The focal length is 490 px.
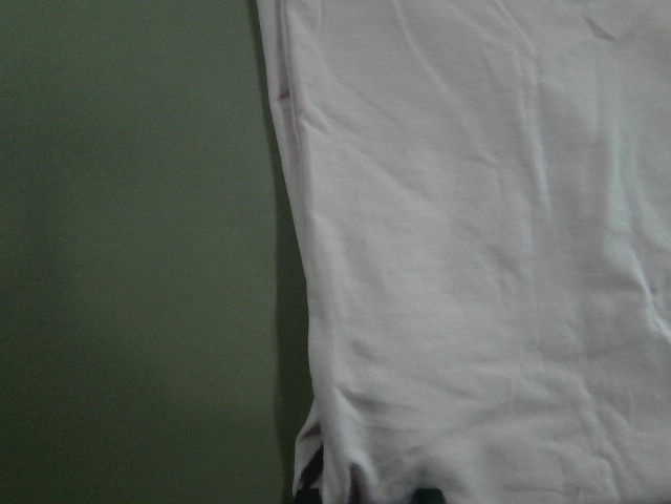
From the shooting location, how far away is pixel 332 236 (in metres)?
0.17

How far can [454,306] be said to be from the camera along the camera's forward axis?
17.4 cm

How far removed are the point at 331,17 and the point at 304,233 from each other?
0.287 ft

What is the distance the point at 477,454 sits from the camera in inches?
6.53

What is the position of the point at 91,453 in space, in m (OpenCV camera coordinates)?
(-0.077, 0.063, 0.154)

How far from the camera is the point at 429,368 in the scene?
0.17 m

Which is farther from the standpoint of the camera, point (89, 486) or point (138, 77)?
point (138, 77)

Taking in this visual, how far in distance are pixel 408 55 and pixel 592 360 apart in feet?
0.44

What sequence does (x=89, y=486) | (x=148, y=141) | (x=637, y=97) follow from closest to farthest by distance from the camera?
(x=89, y=486) < (x=148, y=141) < (x=637, y=97)

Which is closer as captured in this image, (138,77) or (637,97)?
(138,77)

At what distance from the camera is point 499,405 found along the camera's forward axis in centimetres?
16.9

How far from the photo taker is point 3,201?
164 millimetres

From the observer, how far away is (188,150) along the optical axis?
175 mm

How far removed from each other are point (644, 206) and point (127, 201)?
0.19m

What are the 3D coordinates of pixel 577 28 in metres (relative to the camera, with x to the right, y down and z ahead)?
(0.101, -0.094, 0.203)

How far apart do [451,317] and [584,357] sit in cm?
5.1

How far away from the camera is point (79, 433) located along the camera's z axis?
0.505ft

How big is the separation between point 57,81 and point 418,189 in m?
0.14

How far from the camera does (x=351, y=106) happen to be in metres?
0.18

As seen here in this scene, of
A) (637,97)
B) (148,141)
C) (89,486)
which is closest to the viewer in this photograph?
(89,486)

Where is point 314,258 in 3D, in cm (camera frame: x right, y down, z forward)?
(-0.8, 0.1, 17.1)

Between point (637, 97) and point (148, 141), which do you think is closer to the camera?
point (148, 141)

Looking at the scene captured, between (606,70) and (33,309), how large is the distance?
23.4 cm
